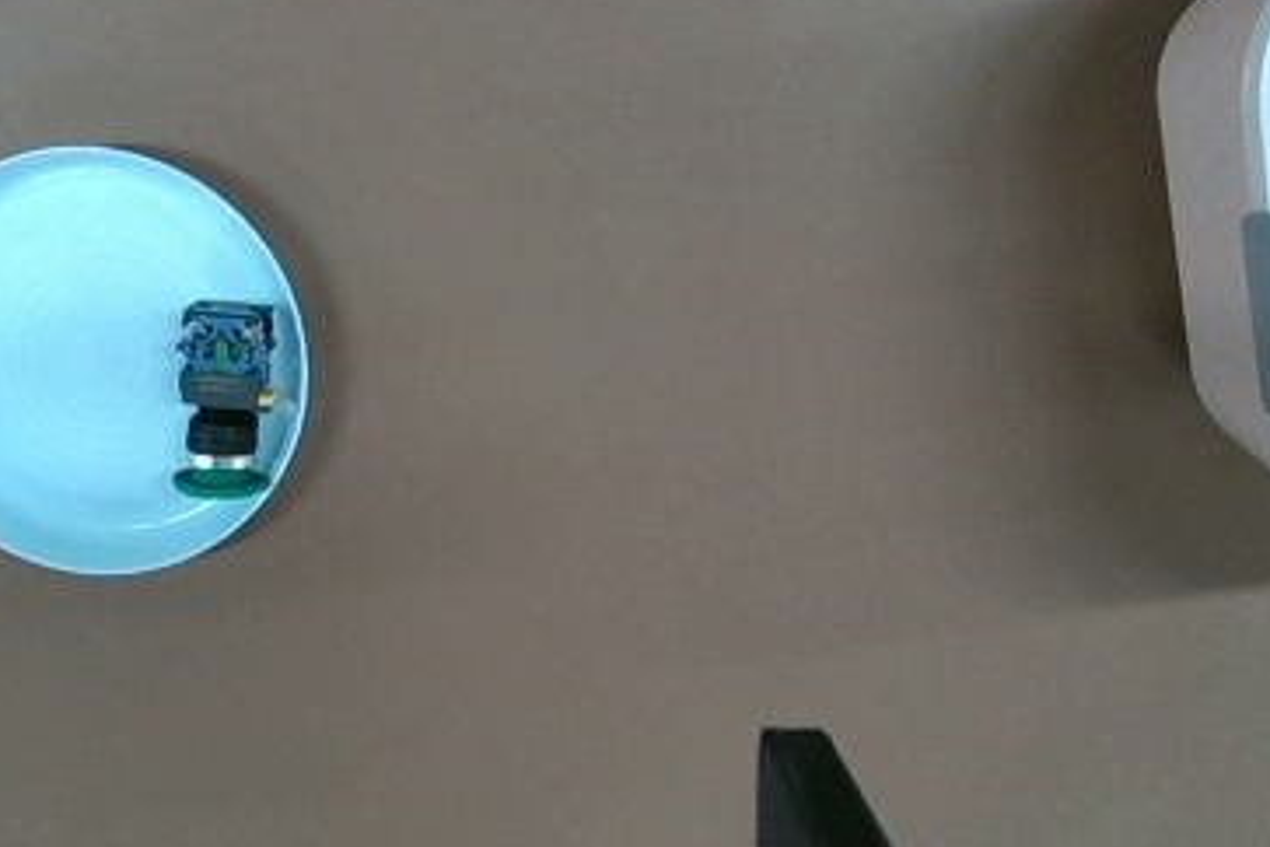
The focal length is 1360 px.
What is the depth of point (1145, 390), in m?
0.552
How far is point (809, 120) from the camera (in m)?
0.546
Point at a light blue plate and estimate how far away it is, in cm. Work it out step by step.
Pixel: (40, 292)
Edge pixels: (92, 148), (92, 572)
Apparent size = 572 - 148 = 424 px
Physical size ≈ 18.3 cm
Distance = focal length * physical size / apparent size = 1360 * 18.3 / 424 = 58.7 cm
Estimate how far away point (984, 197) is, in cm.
54.5
